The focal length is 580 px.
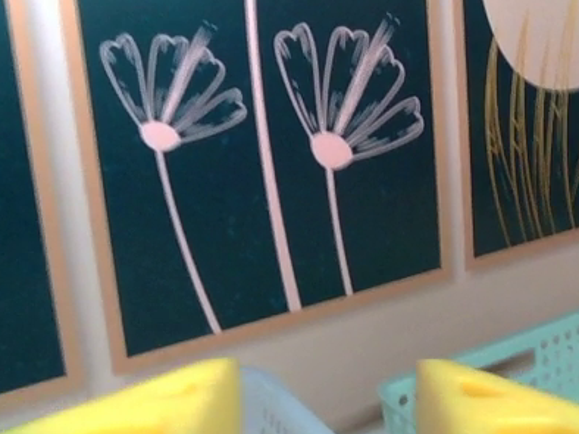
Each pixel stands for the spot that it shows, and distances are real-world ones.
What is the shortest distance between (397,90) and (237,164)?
0.168 metres

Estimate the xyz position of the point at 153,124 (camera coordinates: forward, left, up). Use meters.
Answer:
(0.436, 0.101, 0.069)

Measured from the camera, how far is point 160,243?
45.3cm

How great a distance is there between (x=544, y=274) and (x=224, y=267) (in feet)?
1.250

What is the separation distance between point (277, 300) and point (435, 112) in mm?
232

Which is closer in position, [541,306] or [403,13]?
[403,13]

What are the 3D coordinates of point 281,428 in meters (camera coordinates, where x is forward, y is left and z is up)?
(0.378, 0.005, -0.133)

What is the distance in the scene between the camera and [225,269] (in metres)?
0.480

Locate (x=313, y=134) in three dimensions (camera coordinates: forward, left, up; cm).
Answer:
(49.4, -2.1, 7.1)

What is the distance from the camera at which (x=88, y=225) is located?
16.86 inches

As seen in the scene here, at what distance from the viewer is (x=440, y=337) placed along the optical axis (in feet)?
1.941

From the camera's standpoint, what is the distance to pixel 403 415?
409 mm

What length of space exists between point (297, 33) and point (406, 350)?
0.319 m

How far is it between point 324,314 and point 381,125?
0.581 feet

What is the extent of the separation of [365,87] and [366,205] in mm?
106

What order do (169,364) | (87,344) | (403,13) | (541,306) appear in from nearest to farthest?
1. (87,344)
2. (169,364)
3. (403,13)
4. (541,306)

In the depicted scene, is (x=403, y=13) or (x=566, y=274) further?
(x=566, y=274)

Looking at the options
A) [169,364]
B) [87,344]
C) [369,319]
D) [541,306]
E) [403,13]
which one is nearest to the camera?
[87,344]

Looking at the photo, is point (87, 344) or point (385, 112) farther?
point (385, 112)

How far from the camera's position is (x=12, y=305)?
41.5cm

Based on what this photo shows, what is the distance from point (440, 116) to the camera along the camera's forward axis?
55.0cm

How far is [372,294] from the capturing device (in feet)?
1.794

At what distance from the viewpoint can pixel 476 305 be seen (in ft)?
1.993
